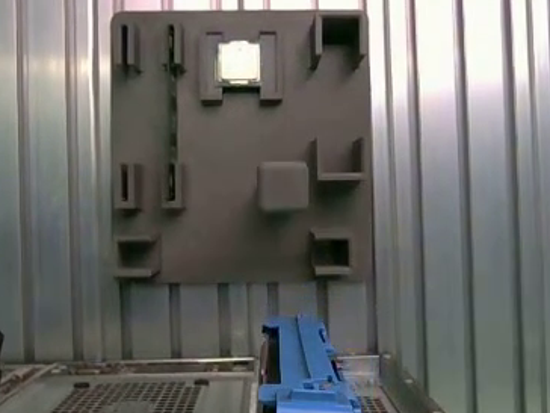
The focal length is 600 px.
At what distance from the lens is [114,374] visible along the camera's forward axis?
1.396ft

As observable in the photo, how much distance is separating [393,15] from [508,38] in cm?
9.7

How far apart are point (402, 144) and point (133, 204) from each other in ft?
0.718

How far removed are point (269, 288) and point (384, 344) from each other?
103 mm

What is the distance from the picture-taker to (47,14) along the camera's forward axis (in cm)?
48.1

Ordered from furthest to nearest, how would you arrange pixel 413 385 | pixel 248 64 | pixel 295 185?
pixel 248 64 > pixel 413 385 > pixel 295 185

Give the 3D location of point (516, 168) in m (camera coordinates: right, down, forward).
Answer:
(0.197, -0.031, 0.487)

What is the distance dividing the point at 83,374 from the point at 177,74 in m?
0.237

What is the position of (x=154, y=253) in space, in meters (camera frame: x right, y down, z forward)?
(-0.092, 0.036, 0.456)

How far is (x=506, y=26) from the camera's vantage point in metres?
0.490

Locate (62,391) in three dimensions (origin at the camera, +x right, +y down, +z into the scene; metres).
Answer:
(-0.140, 0.122, 0.391)

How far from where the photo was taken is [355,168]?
0.456 metres

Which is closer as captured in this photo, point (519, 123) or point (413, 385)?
point (413, 385)

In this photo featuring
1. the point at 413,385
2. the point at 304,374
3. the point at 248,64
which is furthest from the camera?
the point at 248,64

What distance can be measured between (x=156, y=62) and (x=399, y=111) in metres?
0.199

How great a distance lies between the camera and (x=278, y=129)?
1.560 ft

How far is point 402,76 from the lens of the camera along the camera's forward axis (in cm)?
48.7

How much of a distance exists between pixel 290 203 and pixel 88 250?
0.704 ft

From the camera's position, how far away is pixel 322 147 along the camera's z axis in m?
0.476

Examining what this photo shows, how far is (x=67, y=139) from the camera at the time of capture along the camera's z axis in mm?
480

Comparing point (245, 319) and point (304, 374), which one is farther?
point (245, 319)

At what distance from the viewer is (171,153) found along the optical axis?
467 millimetres

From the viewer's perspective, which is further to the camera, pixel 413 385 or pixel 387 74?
pixel 387 74
